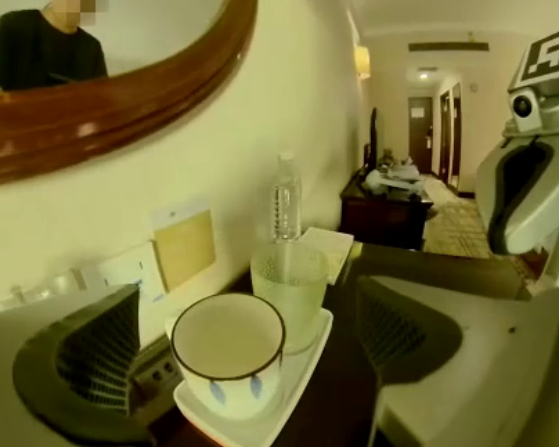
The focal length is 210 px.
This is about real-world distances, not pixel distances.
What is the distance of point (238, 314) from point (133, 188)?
17.6 cm

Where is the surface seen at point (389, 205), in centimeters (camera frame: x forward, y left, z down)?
(111.0, -60.6, -8.2)

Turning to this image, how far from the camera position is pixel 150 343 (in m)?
0.254

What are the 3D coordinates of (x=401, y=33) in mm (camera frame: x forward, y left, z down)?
(2550, -2333, -3164)

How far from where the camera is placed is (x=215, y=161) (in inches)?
12.01

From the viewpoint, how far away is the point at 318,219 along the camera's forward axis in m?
0.871

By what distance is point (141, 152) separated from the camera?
19.8 cm

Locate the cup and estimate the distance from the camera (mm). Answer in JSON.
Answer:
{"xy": [226, 342], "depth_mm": 139}

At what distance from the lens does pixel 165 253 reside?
0.258m

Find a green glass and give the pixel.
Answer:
[291,280]

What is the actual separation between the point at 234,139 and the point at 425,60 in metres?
4.574

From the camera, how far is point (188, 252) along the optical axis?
0.295m

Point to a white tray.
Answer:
(244, 439)

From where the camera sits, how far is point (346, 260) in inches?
18.02

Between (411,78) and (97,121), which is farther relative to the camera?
(411,78)

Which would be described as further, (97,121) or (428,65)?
(428,65)

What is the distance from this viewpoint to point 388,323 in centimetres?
8.5

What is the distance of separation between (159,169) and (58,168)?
0.396 feet

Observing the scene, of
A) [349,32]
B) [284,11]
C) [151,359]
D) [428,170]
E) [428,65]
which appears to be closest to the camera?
[151,359]

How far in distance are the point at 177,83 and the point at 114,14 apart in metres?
0.110
